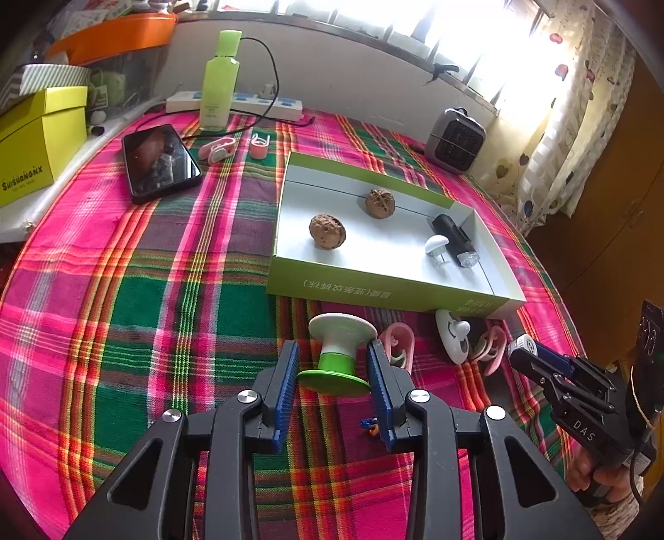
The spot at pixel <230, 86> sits 253 millimeters from the camera.
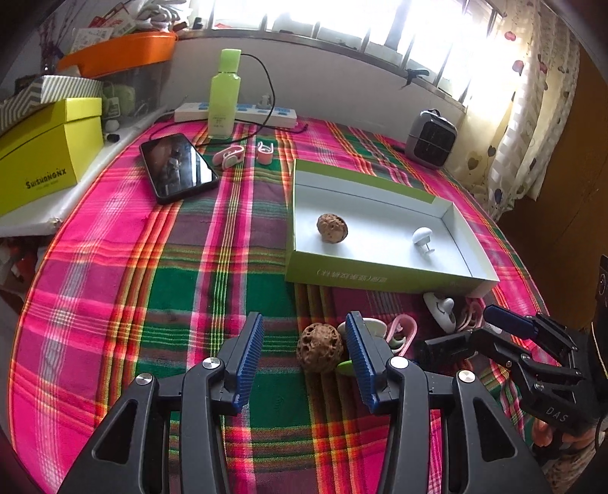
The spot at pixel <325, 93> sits 532 millimeters from the camera.
